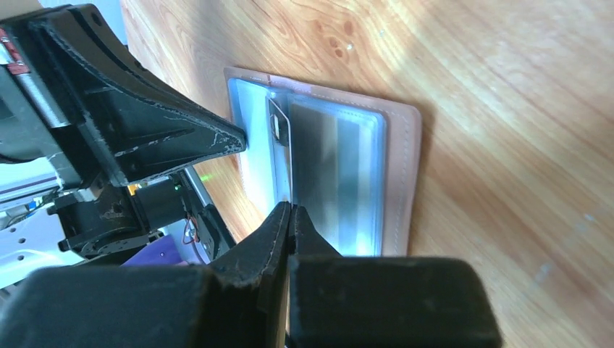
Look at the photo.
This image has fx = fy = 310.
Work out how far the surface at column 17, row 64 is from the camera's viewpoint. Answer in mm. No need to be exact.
143 mm.
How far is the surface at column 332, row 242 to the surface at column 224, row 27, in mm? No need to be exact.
158 mm.
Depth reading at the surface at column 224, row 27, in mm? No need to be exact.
208 mm.
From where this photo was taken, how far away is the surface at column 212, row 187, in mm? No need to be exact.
356 mm.
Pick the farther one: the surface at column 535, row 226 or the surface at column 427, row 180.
The surface at column 427, row 180.
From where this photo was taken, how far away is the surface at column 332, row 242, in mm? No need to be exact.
165 mm.
